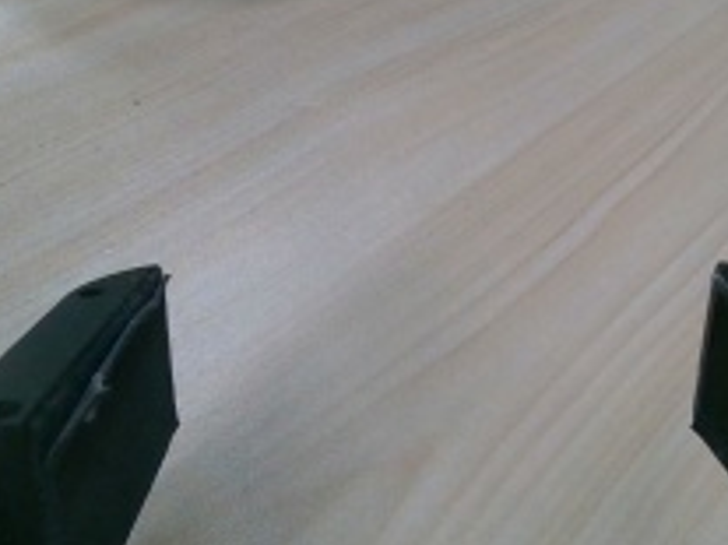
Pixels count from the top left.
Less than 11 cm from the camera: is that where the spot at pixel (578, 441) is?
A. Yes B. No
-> B.
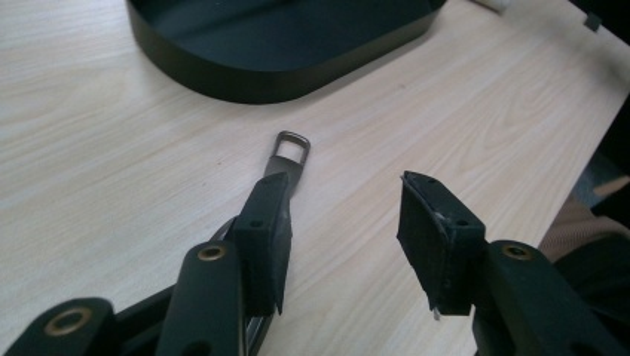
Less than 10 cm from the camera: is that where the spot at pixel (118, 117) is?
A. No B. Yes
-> A.
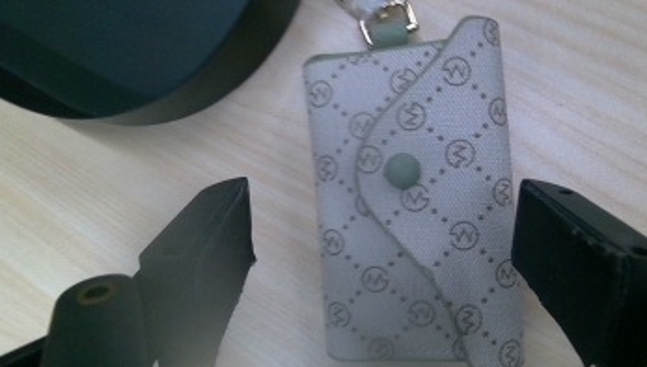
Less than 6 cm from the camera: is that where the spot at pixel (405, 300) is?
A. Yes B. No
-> B.
